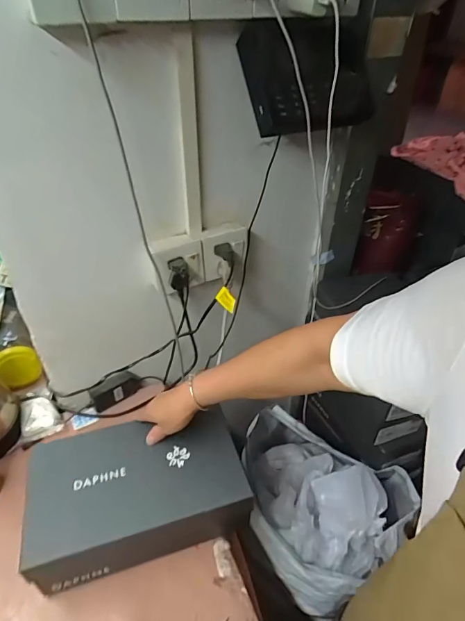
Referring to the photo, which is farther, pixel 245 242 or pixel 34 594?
pixel 245 242

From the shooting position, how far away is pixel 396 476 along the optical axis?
78.3cm

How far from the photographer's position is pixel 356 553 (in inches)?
26.39

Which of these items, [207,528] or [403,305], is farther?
[207,528]

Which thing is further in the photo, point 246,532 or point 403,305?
point 246,532

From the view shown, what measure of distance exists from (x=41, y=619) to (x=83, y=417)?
0.312 metres

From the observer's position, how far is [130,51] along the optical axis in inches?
19.74

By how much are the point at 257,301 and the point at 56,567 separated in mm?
582

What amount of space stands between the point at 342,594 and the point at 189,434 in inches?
14.09

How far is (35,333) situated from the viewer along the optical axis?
65.2 centimetres

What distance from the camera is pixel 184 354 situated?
0.824 m

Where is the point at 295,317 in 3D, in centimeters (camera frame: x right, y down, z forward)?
(14.4, 1.5, 91.1)

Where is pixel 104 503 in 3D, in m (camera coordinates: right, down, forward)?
(-0.174, 0.262, 0.538)

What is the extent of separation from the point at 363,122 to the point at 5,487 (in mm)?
818

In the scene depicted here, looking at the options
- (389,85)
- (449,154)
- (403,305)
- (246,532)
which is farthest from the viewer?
(449,154)

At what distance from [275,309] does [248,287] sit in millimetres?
89

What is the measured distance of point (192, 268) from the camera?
2.224ft

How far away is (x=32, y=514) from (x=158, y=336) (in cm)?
34.8

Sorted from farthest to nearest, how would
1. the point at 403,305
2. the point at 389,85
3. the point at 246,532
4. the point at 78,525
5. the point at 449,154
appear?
the point at 449,154 → the point at 246,532 → the point at 389,85 → the point at 78,525 → the point at 403,305

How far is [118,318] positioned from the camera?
0.719m

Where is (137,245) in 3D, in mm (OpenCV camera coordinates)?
(-157, -108, 658)

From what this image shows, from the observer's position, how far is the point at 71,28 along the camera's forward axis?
425 millimetres

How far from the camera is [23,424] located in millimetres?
735
